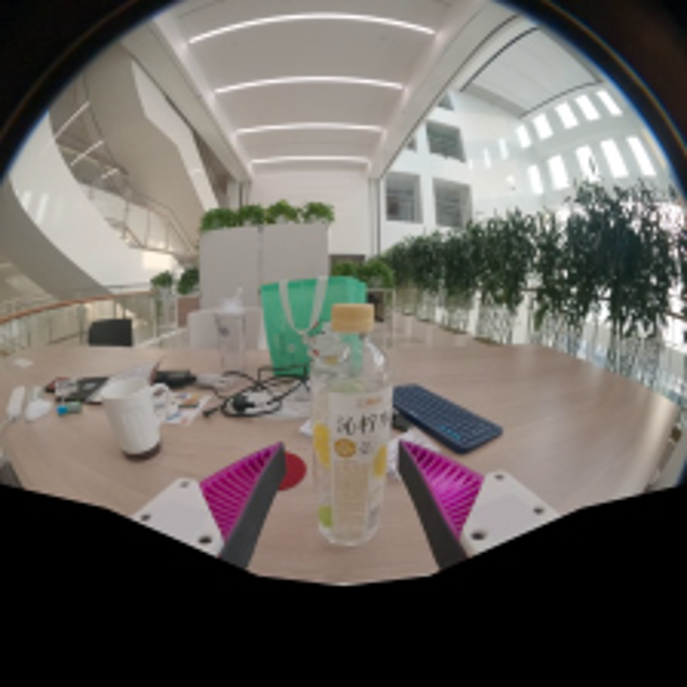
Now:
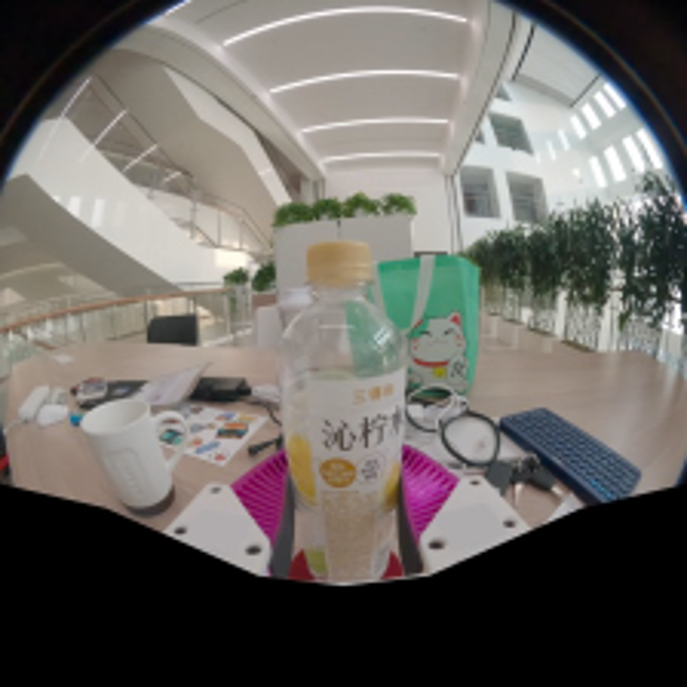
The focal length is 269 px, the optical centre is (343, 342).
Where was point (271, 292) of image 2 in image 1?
[194, 295]
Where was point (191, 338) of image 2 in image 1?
[128, 341]
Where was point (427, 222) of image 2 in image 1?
[347, 225]
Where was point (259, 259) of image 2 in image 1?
[182, 261]
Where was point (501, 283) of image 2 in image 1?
[415, 286]
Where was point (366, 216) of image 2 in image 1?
[287, 222]
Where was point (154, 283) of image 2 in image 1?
[85, 286]
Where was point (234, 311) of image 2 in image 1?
[159, 314]
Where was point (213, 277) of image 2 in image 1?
[138, 279]
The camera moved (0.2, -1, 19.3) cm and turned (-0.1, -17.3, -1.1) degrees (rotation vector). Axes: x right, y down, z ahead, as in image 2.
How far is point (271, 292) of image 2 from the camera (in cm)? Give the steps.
Same point in image 1: (194, 295)
Lens distortion: too large to triangulate
Estimated depth ≈ 328.5 cm
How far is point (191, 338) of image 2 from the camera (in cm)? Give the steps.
Same point in image 1: (128, 341)
Lens distortion: too large to triangulate
Estimated depth ≈ 150.9 cm
